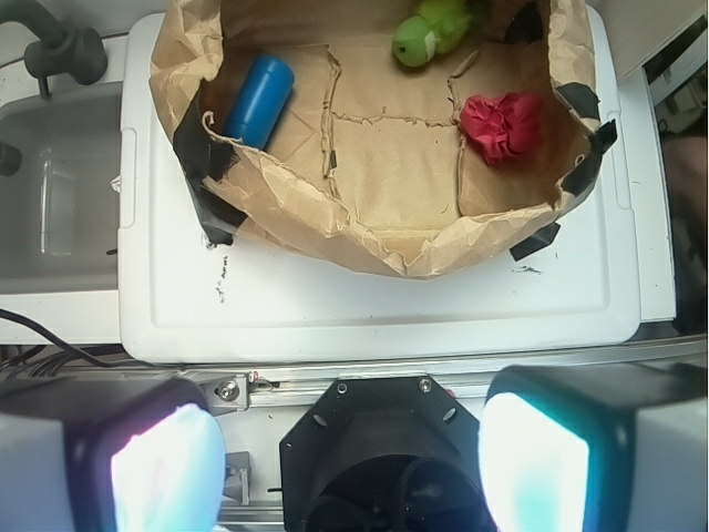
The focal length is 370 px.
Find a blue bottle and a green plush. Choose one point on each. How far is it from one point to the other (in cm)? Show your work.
Blue bottle: pixel (269, 82), depth ≈ 26.3 cm
Green plush: pixel (441, 22), depth ≈ 25.9 cm
Gap across the image ≈ 13.4 cm
Depth gap = 26.3 - 25.9 = 0.4 cm
Total distance = sqrt(gap across the image^2 + depth gap^2) = sqrt(13.4^2 + 0.4^2) = 13.4 cm
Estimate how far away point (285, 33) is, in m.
0.291
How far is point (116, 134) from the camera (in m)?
0.309
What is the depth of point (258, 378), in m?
0.276
